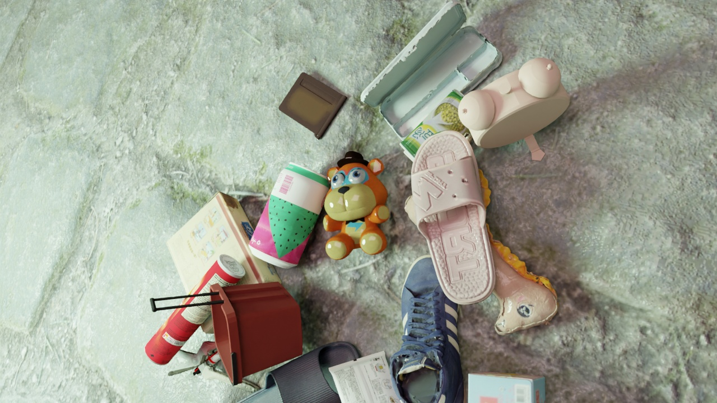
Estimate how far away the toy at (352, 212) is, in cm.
81.5
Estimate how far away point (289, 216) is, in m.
0.821
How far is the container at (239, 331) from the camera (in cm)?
77.3
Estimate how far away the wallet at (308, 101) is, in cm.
95.1
